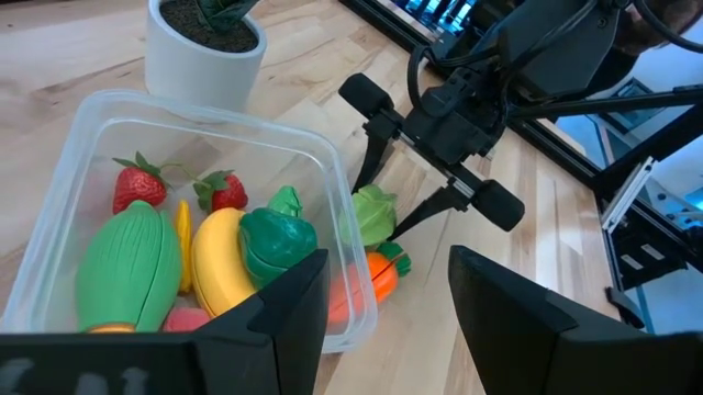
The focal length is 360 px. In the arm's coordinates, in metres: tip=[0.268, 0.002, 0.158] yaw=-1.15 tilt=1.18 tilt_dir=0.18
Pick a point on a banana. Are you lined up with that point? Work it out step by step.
Banana: at (220, 257)
Where the gripper would land, going straight down: below the picture
Gap right in the picture ≈ -0.036 m
Gap up in the picture ≈ 0.066 m
Picture right, in the arm's axes = (cos(yaw), sin(yaw)) = (cos(-1.15), sin(-1.15)) = (0.408, -0.913)
Picture up, in the arm's axes = (-sin(yaw), cos(yaw)) = (0.913, 0.408)
Move = gap right * picture right + gap up * picture up = -0.036 * (0.408, -0.913) + 0.066 * (0.913, 0.408) = (0.046, 0.060) m
New position = tip + move = (0.268, 0.002) + (0.046, 0.060) = (0.314, 0.062) m
Distance to move = sqrt(0.046^2 + 0.060^2) = 0.076 m
Lined up (within 0.02 m)? 0.076 >= 0.02, so no
